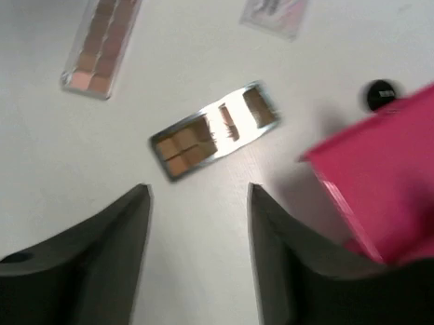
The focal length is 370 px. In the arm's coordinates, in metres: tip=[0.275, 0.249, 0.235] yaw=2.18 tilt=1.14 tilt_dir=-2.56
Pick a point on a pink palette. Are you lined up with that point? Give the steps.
Pink palette: at (102, 37)
Spot straight below the gripper: (196, 223)
Error right in the image ≈ -0.104 m
Error up in the image ≈ 0.195 m
Image right, in the arm's axes = (cos(yaw), sin(yaw)) = (cos(2.18), sin(2.18)) = (-0.572, 0.820)
Image up, in the arm's axes = (-sin(yaw), cos(yaw)) = (-0.820, -0.572)
Move = error right · image right + error up · image up = -0.104 · (-0.572, 0.820) + 0.195 · (-0.820, -0.572) = (-0.100, -0.197) m
New position = tip + move = (0.275, 0.249) + (-0.100, -0.197) = (0.175, 0.052) m
Distance to move = √((-0.100)² + (-0.197)²) = 0.221 m
Lined up (within 0.02 m)? 0.221 ≥ 0.02, so no
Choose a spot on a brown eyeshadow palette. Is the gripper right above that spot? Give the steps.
Brown eyeshadow palette: at (212, 130)
Spot straight below the gripper: (196, 223)
Error right in the image ≈ 0.015 m
Error up in the image ≈ 0.093 m
Image right, in the arm's axes = (cos(yaw), sin(yaw)) = (cos(2.18), sin(2.18)) = (-0.572, 0.820)
Image up, in the arm's axes = (-sin(yaw), cos(yaw)) = (-0.820, -0.572)
Move = error right · image right + error up · image up = 0.015 · (-0.572, 0.820) + 0.093 · (-0.820, -0.572) = (-0.085, -0.041) m
New position = tip + move = (0.275, 0.249) + (-0.085, -0.041) = (0.190, 0.208) m
Distance to move = √((-0.085)² + (-0.041)²) = 0.094 m
Lined up (within 0.02 m)? 0.094 ≥ 0.02, so no
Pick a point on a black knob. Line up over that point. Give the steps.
Black knob: at (377, 94)
Spot straight below the gripper: (196, 223)
Error right in the image ≈ 0.144 m
Error up in the image ≈ 0.098 m
Image right, in the arm's axes = (cos(yaw), sin(yaw)) = (cos(2.18), sin(2.18)) = (-0.572, 0.820)
Image up, in the arm's axes = (-sin(yaw), cos(yaw)) = (-0.820, -0.572)
Move = error right · image right + error up · image up = 0.144 · (-0.572, 0.820) + 0.098 · (-0.820, -0.572) = (-0.163, 0.062) m
New position = tip + move = (0.275, 0.249) + (-0.163, 0.062) = (0.112, 0.311) m
Distance to move = √((-0.163)² + 0.062²) = 0.174 m
Already lined up (within 0.02 m)? 0.174 ≥ 0.02, so no
